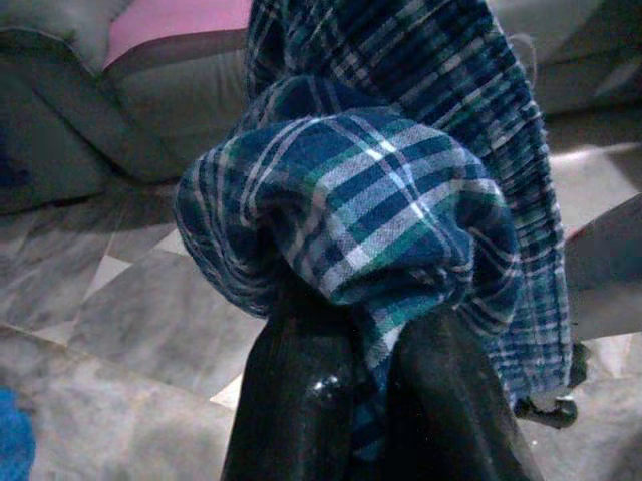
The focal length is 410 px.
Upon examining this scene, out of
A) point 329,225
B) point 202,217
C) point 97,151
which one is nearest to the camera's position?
point 329,225

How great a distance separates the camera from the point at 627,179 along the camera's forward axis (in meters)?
0.891

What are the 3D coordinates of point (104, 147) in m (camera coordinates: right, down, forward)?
(-0.542, -0.227, 1.004)

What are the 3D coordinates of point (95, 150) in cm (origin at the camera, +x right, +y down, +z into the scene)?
(-58.6, -22.7, 104.1)

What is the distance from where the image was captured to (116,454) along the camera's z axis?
80.1 centimetres

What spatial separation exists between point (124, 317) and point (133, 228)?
0.852ft

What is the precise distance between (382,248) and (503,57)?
0.053m

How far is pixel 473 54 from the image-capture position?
8.3 cm

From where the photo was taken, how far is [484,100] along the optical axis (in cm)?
8.9

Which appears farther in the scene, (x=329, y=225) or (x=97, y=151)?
(x=97, y=151)

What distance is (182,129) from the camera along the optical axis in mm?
915

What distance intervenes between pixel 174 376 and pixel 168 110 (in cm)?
56.7

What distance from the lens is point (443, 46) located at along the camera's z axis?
3.27 inches

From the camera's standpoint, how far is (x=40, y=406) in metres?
0.885

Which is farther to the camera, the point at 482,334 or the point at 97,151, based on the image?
the point at 97,151

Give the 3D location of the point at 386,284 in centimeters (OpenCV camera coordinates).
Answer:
(1.0, 0.7, 6.5)

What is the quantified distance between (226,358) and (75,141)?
2.111 ft

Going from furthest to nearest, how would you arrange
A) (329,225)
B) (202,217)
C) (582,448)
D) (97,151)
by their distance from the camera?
(97,151) > (582,448) > (202,217) > (329,225)

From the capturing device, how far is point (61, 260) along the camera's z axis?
3.600ft

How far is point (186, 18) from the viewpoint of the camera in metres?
0.806

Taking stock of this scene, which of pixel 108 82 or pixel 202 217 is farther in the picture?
pixel 108 82

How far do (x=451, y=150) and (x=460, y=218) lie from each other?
14 mm

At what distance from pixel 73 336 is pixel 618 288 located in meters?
1.072
